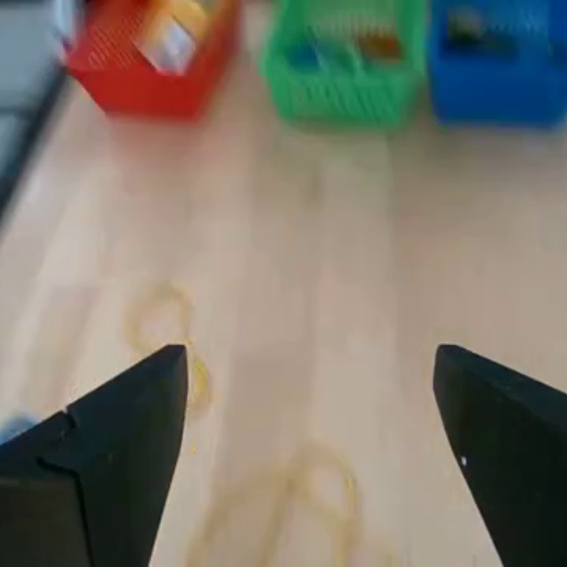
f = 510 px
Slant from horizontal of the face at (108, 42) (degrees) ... 64
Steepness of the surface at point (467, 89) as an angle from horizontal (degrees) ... 80
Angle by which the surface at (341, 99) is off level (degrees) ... 82
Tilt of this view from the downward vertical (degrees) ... 34
